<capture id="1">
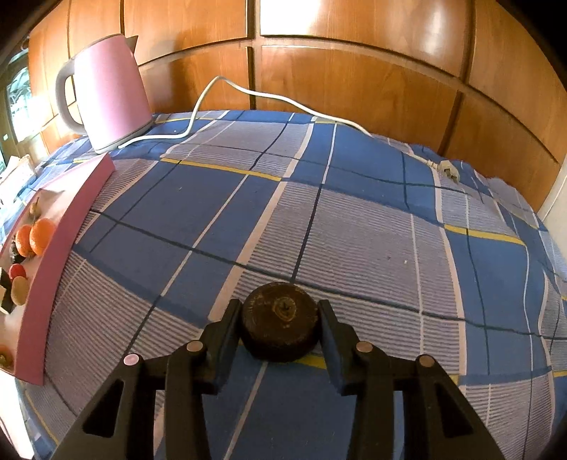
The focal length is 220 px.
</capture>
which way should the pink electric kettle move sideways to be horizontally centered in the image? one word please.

right

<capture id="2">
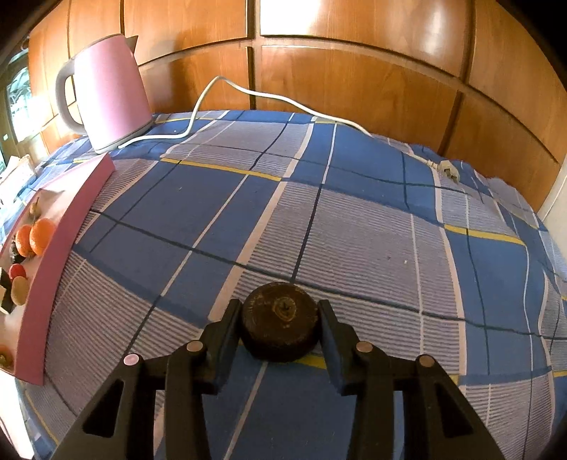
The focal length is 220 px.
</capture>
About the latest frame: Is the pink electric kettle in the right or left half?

left

